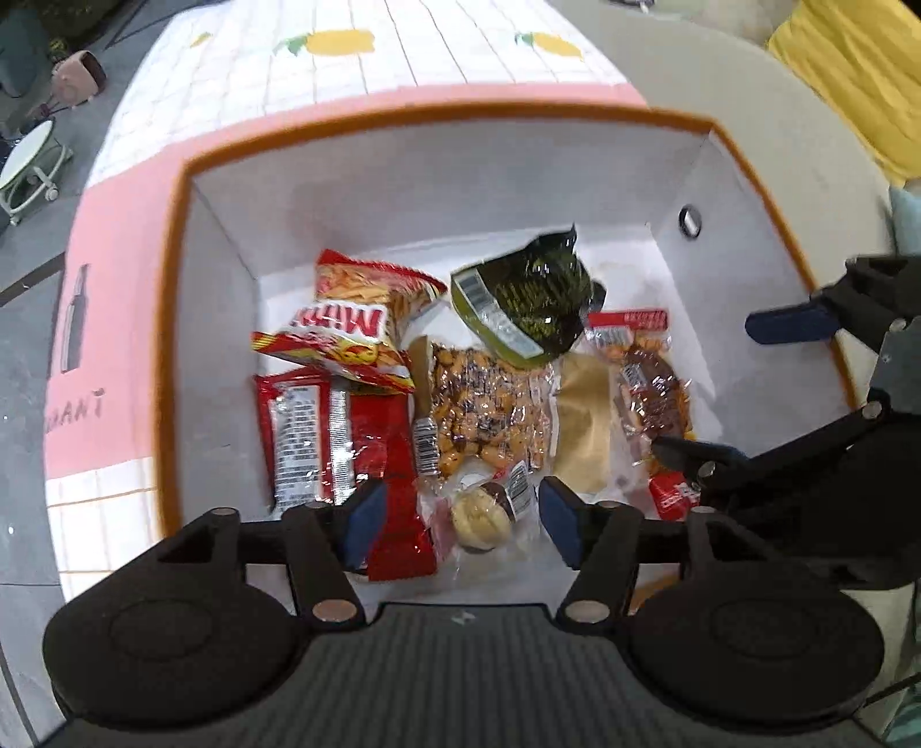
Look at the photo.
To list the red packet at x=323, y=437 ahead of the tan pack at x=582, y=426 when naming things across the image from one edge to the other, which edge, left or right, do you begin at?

Left

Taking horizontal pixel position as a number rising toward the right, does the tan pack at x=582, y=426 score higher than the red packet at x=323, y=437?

Yes

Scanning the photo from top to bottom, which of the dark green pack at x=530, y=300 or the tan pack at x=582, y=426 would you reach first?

The dark green pack

